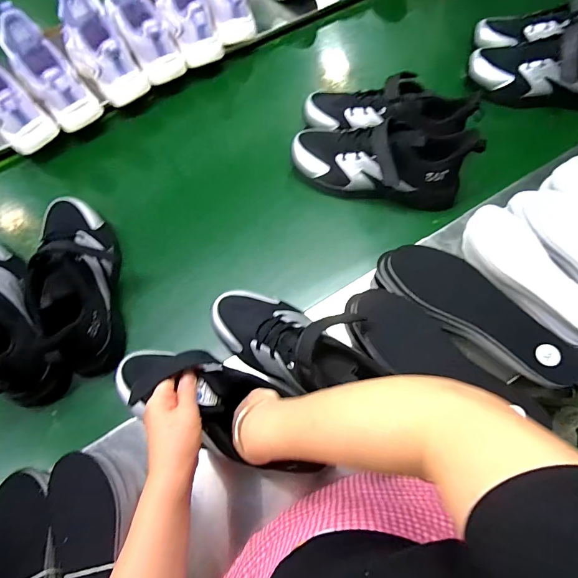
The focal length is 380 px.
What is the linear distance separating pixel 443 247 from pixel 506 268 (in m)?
0.098

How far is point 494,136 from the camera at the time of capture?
0.780 meters

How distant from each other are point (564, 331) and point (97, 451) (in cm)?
63.1

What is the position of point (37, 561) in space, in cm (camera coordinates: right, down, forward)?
(-27.4, 29.7, 41.1)

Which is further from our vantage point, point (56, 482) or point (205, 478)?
point (205, 478)

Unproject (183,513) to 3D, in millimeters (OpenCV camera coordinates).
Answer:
(-96, 204, 343)

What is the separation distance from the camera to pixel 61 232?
0.565 metres

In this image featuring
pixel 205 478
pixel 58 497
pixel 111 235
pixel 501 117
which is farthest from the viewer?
pixel 501 117

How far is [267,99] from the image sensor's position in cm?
80.8

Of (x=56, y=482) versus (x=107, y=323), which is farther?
(x=107, y=323)

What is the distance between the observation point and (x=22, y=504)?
1.403 ft

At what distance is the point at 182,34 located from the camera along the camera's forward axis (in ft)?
2.347

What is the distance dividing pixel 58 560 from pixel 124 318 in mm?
305

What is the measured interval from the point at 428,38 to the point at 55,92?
78.9cm

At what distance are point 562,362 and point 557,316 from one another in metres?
0.064

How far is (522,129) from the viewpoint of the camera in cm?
77.8

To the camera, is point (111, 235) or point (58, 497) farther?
point (111, 235)

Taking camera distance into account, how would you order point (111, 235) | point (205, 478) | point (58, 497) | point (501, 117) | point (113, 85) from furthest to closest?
point (501, 117) > point (113, 85) > point (111, 235) > point (205, 478) > point (58, 497)

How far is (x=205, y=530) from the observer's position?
515 millimetres

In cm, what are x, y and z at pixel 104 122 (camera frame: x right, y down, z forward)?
(-35.5, -32.0, 72.5)

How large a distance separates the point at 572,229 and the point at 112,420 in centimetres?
71.3

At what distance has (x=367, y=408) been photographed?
0.279 metres

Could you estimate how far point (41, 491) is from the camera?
434 mm
